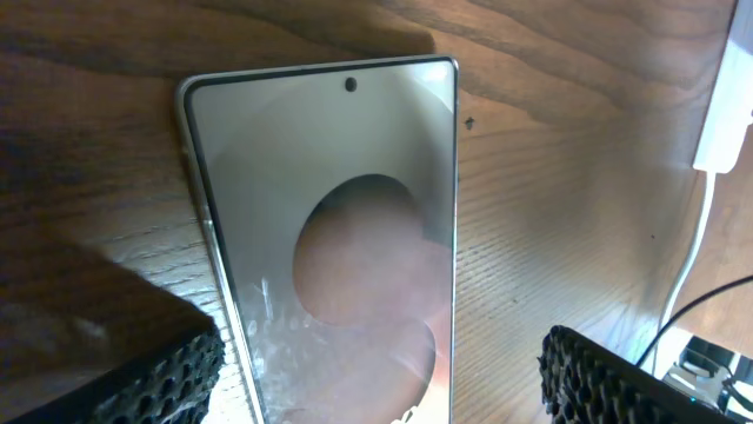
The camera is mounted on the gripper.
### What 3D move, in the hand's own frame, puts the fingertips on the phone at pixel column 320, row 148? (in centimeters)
left by 1.4, then up by 4.5, then forward by 2.1

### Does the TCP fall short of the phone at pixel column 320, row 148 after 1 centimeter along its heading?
Yes

